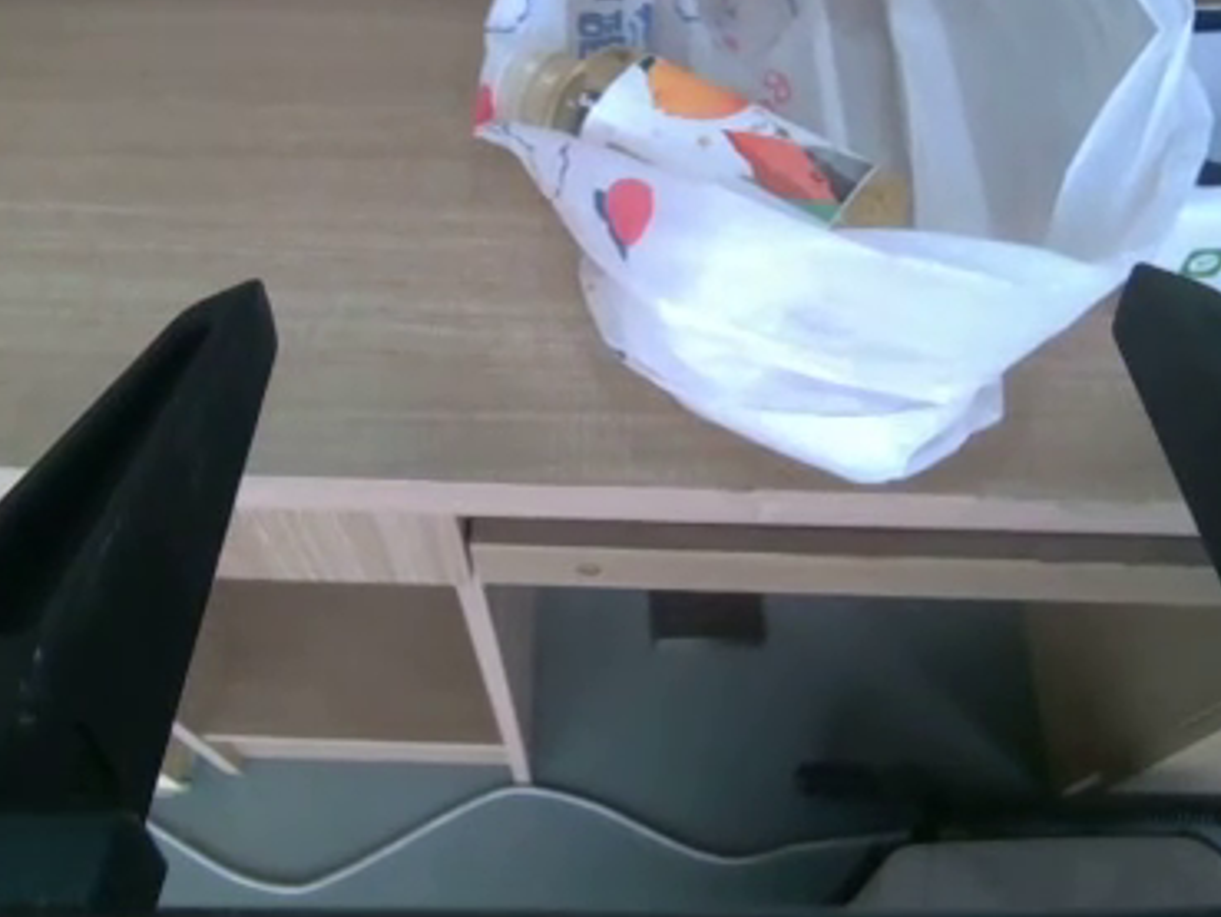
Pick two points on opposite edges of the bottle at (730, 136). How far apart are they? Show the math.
Physical span ~ 18.0 cm
Endpoints: (510, 67), (901, 190)
Span in pixels = sqrt((901 - 510)**2 + (190 - 67)**2) = 410 px
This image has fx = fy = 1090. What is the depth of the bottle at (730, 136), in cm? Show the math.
Depth = focal length * physical span / span in pixels = 1090 * 18.0 / 410 = 47.9 cm
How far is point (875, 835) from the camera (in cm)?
100.8
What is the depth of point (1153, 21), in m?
0.38
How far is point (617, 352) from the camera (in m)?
0.42
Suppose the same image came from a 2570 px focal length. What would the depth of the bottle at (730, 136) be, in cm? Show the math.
Depth = focal length * physical span / span in pixels = 2570 * 18.0 / 410 = 112.8 cm
